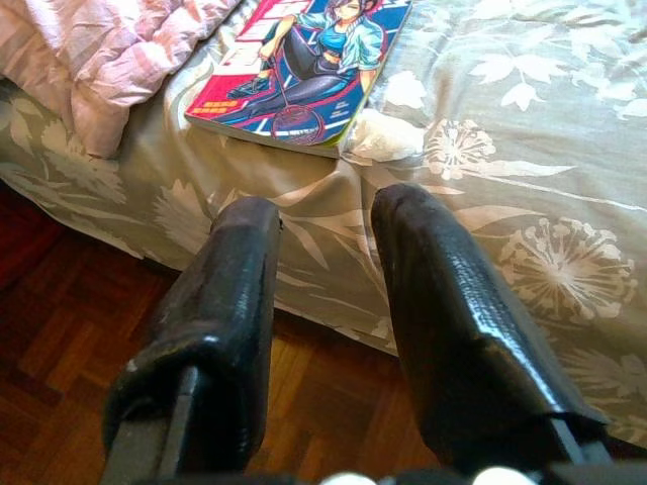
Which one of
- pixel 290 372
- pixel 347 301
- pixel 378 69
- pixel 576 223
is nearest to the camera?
pixel 576 223

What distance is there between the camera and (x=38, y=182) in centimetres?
49.5

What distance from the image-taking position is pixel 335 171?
31.8 centimetres

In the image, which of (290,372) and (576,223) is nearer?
(576,223)

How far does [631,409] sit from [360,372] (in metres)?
0.366

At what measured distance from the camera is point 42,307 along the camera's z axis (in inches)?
31.45

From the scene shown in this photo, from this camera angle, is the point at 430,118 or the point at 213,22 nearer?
the point at 430,118

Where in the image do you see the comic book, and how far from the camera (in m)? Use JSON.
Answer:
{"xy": [301, 68], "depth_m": 0.359}

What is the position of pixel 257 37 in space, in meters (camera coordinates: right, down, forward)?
(-0.060, -0.192, 0.385)

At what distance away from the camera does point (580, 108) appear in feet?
1.067

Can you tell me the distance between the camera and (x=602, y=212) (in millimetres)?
287

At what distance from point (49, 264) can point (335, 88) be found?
76.6 centimetres

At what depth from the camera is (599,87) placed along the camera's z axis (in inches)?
13.07

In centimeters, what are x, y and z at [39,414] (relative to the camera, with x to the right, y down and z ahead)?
(-50.7, 31.7, 73.6)

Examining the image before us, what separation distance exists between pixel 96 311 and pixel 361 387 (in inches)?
20.58

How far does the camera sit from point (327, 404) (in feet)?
2.115

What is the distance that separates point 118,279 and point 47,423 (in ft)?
0.909

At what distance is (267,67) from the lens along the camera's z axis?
0.366 metres
